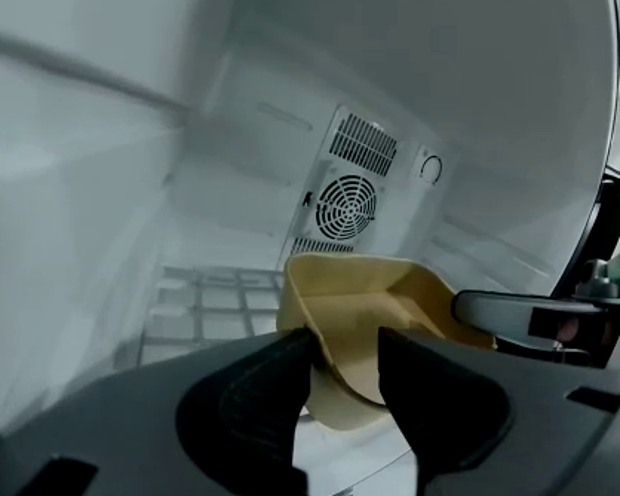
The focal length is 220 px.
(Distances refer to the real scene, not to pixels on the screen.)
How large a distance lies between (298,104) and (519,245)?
30.7 centimetres

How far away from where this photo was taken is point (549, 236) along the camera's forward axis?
0.581 feet

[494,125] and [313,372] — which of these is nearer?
[313,372]

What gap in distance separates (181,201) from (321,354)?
17.1 cm

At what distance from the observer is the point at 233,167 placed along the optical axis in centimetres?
19.1

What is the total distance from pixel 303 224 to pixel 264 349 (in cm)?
17.3

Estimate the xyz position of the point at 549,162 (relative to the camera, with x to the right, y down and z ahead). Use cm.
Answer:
(24.3, -8.1, 13.9)

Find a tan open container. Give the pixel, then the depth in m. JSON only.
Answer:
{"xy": [362, 288], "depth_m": 0.169}

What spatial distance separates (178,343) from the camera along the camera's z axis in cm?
13.2

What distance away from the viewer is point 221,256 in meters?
0.232

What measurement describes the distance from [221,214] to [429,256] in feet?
0.990

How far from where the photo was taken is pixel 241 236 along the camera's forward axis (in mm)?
230

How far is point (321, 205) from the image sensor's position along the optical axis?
234 millimetres

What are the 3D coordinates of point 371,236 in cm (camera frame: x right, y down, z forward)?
(8.4, -1.4, 29.8)

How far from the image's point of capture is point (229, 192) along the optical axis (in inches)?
7.95

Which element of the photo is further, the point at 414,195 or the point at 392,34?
the point at 414,195

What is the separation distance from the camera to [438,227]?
1.032 ft
